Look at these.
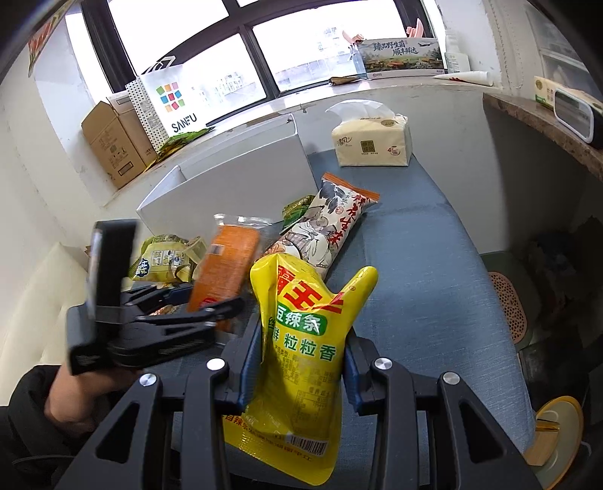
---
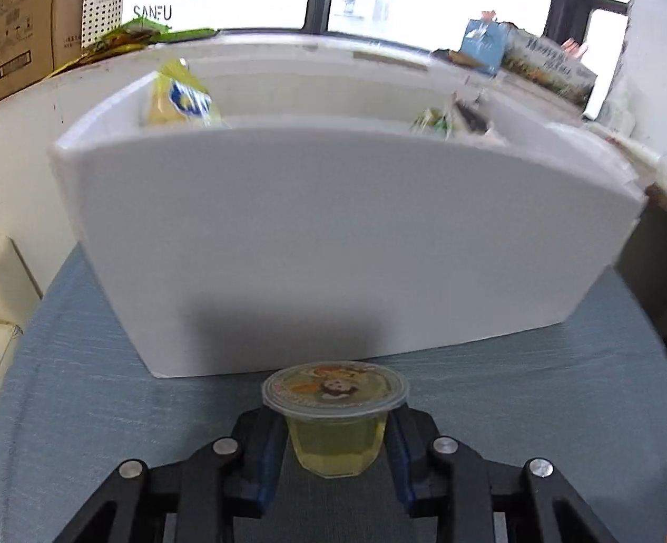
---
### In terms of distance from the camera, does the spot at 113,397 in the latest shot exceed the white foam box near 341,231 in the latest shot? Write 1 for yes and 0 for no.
1

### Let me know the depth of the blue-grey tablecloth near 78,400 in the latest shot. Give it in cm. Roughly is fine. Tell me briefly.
About 12 centimeters from the camera.

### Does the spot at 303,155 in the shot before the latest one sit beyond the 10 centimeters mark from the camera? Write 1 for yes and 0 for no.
1

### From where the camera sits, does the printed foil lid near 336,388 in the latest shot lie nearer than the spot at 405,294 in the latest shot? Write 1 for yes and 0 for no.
1

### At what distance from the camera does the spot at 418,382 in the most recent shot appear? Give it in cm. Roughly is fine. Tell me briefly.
Maybe 16 centimeters.

